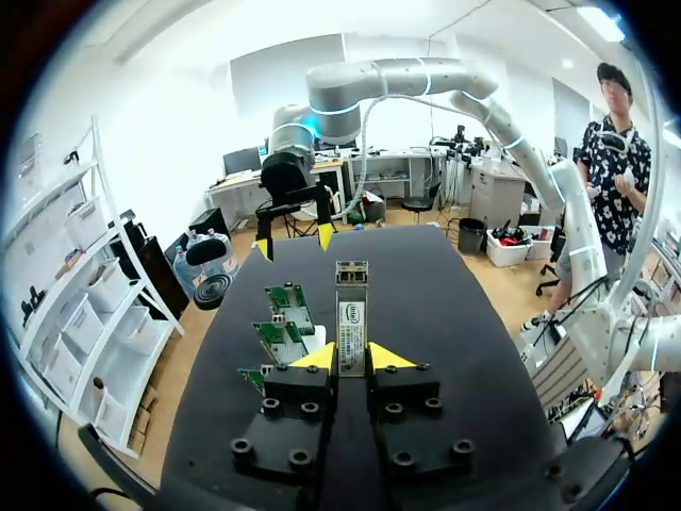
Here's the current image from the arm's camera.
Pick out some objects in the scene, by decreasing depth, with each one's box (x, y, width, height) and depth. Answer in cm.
1. black computer monitor: [223, 147, 39, 28]; 277.5 cm
2. white desk: [349, 150, 95, 46]; 253.8 cm
3. white desk: [205, 159, 142, 65]; 243.3 cm
4. black office chair: [402, 182, 40, 43]; 198.8 cm
5. clear plastic water bottle: [205, 229, 33, 49]; 187.9 cm
6. black trash can: [458, 218, 28, 36]; 170.9 cm
7. clear plastic water bottle: [172, 245, 30, 54]; 166.4 cm
8. white storage bin: [486, 230, 45, 37]; 157.7 cm
9. black office chair: [186, 238, 46, 73]; 119.2 cm

